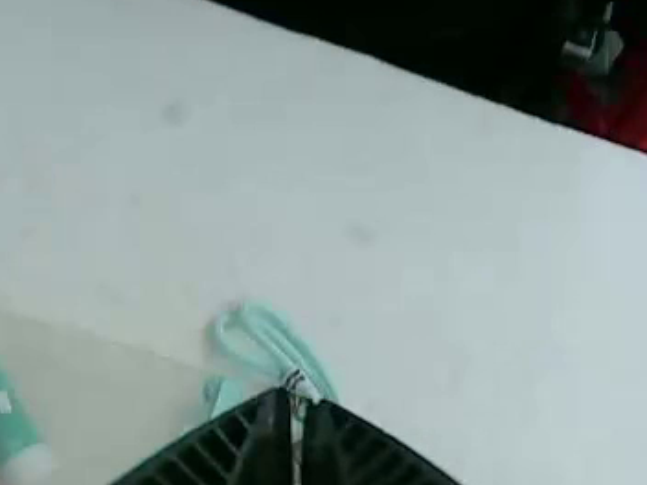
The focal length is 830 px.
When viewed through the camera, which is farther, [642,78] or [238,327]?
[642,78]

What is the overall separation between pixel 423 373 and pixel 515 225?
0.123 meters

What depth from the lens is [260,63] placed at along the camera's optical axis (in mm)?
520

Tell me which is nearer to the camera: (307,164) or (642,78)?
(307,164)

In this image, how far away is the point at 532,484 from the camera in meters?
0.386

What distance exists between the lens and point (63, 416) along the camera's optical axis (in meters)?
0.361

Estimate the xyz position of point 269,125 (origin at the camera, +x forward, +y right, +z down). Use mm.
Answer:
(492, -32, -69)

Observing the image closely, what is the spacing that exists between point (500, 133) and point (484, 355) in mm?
167

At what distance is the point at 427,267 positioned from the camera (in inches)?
17.79

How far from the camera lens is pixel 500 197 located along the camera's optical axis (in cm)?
49.6

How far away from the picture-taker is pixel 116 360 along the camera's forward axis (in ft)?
1.253

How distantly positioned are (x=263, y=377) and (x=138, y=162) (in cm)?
14.5

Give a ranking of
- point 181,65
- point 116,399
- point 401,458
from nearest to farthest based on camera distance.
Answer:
point 401,458 → point 116,399 → point 181,65

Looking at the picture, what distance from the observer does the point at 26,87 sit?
472mm

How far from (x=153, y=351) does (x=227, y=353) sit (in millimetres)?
34

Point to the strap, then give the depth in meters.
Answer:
(252, 333), 0.405 meters

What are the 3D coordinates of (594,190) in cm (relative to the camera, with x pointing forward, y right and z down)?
(51.6, 16.9, -3.2)

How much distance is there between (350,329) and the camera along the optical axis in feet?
1.369
